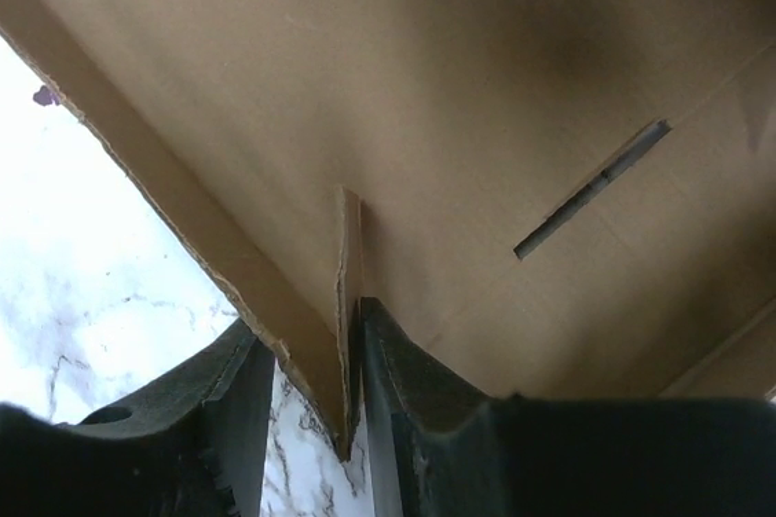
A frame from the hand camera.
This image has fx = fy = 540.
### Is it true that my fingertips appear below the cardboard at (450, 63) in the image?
yes

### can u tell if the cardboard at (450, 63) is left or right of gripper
right

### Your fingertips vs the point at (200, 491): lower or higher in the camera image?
higher

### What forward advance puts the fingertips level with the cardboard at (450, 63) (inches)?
2.5

